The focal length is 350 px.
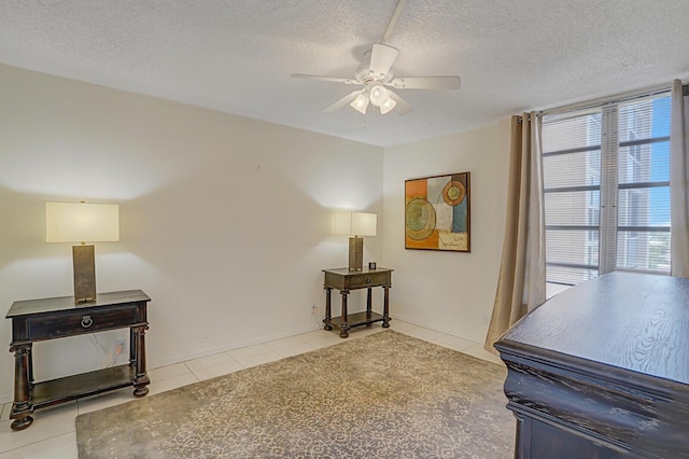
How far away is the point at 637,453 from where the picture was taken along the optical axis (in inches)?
20.7

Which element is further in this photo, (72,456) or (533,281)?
(533,281)

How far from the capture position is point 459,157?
13.4 feet

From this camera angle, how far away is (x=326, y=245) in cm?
438

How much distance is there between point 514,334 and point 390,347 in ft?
10.3

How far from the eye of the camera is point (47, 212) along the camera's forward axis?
2.40 m

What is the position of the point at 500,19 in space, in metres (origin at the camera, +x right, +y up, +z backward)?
(0.83, 1.12, -1.88)

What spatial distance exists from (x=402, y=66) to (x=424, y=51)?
9.4 inches

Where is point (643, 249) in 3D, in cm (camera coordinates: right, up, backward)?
(240, -16, -281)

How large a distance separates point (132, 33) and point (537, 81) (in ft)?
9.20

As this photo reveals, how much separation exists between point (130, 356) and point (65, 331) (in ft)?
2.16

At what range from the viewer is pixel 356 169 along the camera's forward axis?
467 centimetres

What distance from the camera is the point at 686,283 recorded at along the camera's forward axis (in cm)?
183

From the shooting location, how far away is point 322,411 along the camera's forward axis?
8.09ft

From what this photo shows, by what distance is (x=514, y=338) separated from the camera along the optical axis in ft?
2.41

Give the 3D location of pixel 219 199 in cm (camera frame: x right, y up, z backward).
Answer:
(-126, 30, -351)

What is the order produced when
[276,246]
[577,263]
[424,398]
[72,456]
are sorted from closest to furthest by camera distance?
[72,456] < [424,398] < [577,263] < [276,246]

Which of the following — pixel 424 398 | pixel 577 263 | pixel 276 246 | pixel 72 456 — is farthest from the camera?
pixel 276 246

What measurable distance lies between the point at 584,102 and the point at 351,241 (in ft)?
8.86

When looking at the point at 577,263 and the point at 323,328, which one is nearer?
the point at 577,263

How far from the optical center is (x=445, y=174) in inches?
167

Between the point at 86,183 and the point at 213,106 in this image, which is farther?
the point at 213,106

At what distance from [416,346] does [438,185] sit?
1.90 m
